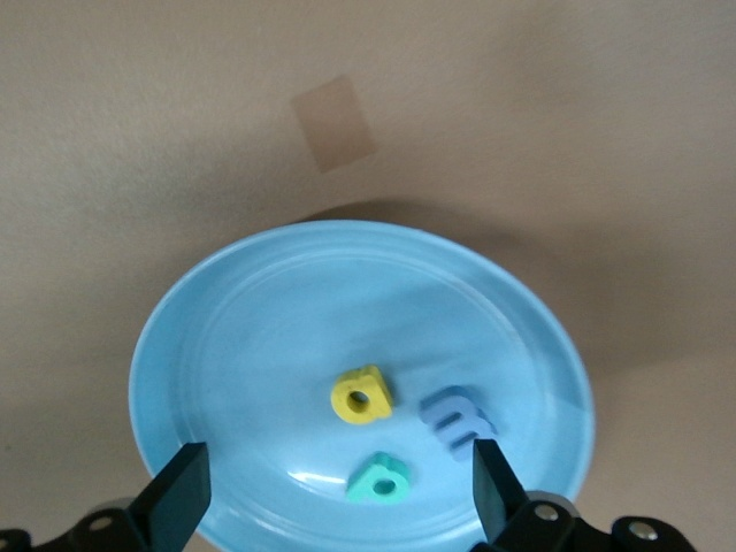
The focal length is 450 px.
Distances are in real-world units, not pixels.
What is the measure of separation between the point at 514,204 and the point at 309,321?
0.321 feet

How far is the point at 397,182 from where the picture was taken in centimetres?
17.3

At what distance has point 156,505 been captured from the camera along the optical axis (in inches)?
4.48

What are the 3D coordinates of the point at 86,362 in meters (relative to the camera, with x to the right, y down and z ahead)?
(-0.140, 0.040, 0.218)

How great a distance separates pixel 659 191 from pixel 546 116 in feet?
0.171

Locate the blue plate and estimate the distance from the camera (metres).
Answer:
(231, 299), 0.189 metres

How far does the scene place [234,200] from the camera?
181 mm

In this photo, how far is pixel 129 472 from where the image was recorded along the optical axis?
0.243m

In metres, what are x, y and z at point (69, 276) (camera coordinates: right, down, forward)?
(-0.137, -0.002, 0.201)

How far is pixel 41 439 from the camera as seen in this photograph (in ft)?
0.784

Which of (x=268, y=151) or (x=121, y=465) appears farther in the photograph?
(x=121, y=465)

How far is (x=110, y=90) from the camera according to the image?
0.169 metres

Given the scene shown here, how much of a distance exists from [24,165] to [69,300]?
0.061 meters

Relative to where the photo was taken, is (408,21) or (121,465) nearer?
(408,21)

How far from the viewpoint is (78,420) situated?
0.761 ft

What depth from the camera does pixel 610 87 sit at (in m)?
0.155

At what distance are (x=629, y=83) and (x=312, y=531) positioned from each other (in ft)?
0.819

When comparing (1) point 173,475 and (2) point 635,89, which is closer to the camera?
(1) point 173,475
